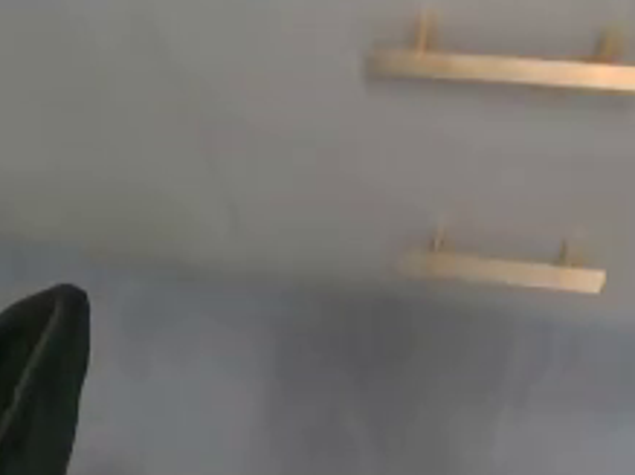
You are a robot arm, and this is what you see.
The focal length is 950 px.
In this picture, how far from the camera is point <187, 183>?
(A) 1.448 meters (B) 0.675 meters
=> (B) 0.675 meters
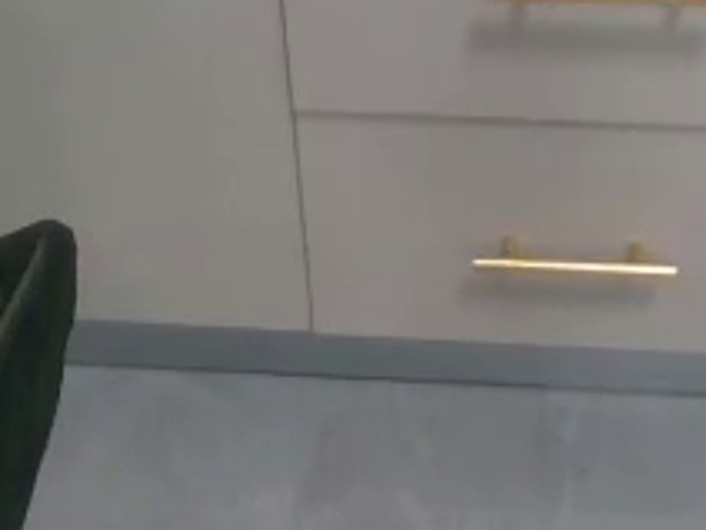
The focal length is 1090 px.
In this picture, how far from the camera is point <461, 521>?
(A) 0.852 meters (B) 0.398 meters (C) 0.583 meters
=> (A) 0.852 meters
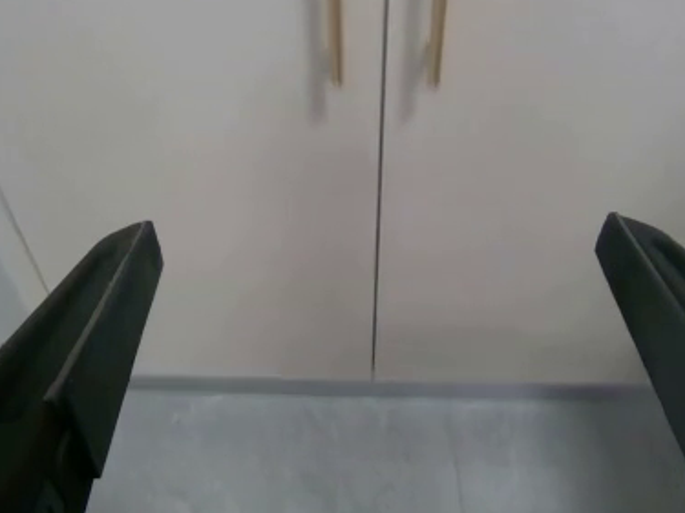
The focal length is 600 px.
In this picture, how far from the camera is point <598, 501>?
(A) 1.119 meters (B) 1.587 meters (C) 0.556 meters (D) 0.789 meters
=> (D) 0.789 meters
